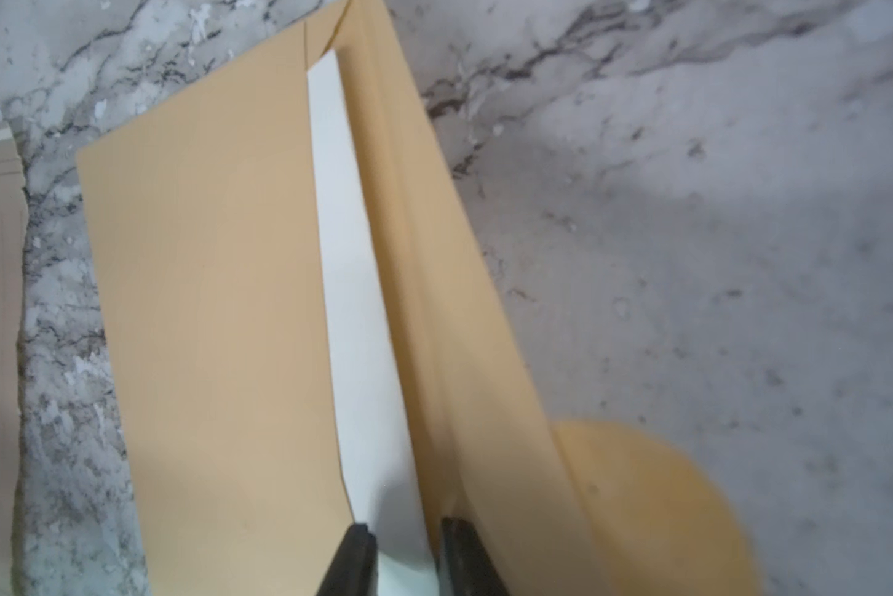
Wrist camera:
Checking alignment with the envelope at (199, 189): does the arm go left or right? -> left
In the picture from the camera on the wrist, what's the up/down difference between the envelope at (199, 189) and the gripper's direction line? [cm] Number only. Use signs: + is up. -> 6.4
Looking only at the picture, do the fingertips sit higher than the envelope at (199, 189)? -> no
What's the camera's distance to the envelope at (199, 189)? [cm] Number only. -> 12.3
